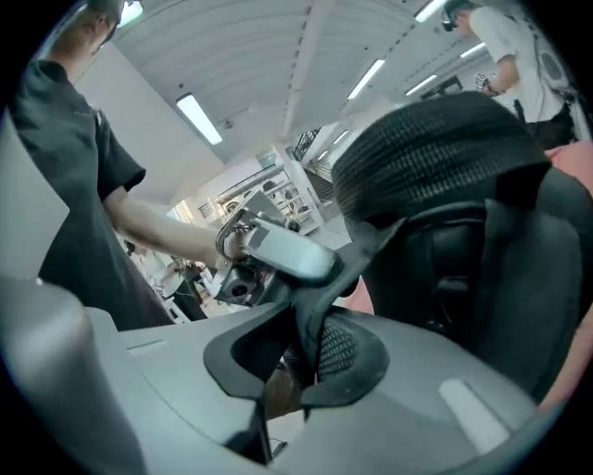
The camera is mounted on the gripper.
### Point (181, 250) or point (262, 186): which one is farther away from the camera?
Point (262, 186).

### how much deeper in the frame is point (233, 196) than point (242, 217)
312 cm.

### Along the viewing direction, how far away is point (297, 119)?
310 cm.

